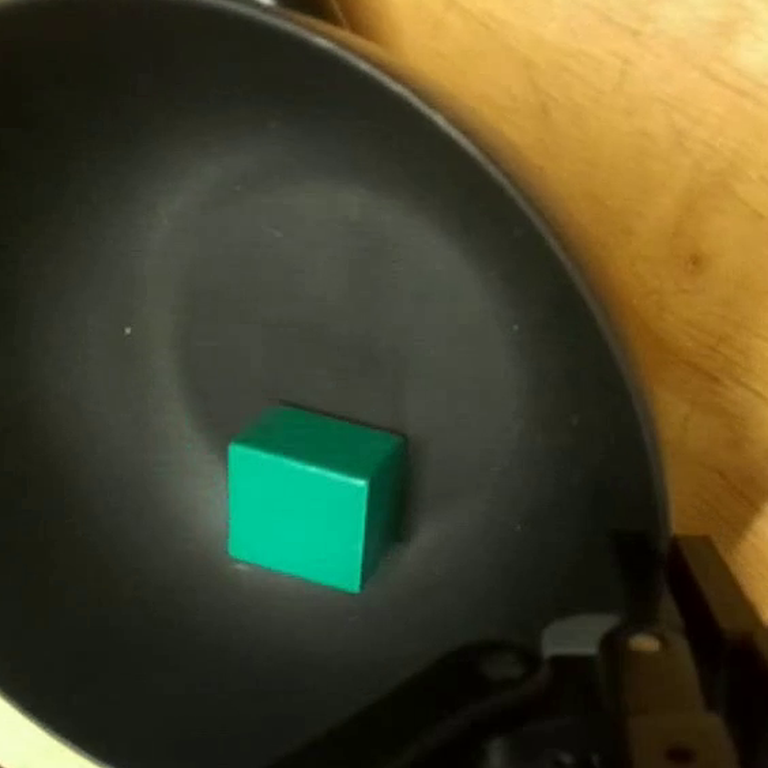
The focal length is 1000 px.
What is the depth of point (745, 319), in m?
0.263
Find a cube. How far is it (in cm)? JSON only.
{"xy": [301, 507], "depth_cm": 23.9}
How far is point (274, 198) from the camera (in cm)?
21.7
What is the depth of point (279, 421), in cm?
24.3
